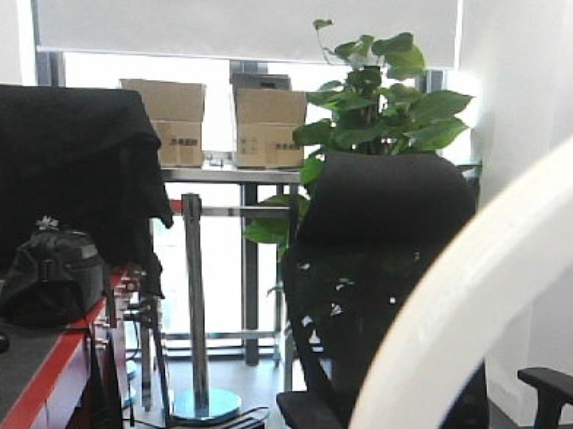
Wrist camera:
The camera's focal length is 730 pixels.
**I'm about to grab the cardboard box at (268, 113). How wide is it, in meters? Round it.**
0.19 m

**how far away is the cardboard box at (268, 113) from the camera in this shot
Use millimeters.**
2559 mm

